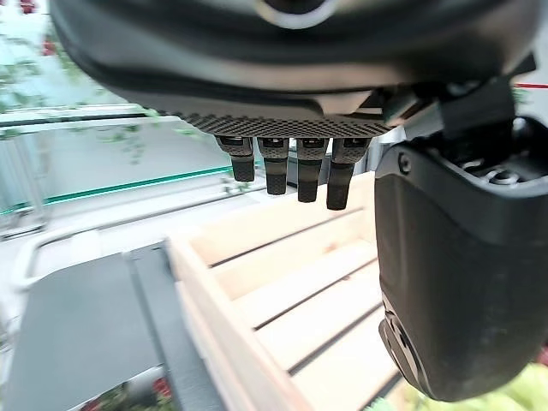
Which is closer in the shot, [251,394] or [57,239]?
[251,394]

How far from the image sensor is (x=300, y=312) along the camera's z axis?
282 millimetres

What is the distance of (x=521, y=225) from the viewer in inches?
2.04

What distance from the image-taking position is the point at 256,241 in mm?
345

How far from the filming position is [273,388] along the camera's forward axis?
141 mm

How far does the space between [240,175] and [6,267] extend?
1.58 m

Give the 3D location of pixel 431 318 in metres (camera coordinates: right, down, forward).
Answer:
(0.039, 0.028, 0.072)

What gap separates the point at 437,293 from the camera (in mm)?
68

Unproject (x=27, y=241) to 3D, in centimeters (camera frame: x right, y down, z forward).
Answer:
(-130.3, 13.4, 128.8)

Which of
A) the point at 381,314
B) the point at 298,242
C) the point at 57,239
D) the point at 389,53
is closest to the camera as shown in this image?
the point at 389,53

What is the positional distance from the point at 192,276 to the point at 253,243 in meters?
0.12

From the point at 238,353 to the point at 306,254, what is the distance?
20.6cm

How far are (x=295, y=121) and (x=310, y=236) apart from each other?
32.1 cm

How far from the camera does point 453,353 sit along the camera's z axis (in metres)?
0.07

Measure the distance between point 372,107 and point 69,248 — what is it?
164.4cm

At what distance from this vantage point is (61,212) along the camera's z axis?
1.51 metres

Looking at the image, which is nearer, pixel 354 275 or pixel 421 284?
pixel 421 284

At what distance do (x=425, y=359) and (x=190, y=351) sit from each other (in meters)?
0.26

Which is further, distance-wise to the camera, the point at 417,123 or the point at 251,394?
the point at 251,394

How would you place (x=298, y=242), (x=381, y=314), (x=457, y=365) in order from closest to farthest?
(x=457, y=365)
(x=381, y=314)
(x=298, y=242)

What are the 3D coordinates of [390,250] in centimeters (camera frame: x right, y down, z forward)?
(3.3, 1.2, 8.5)

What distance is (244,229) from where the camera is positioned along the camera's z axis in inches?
13.25

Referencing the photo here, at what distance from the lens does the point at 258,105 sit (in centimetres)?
6.2
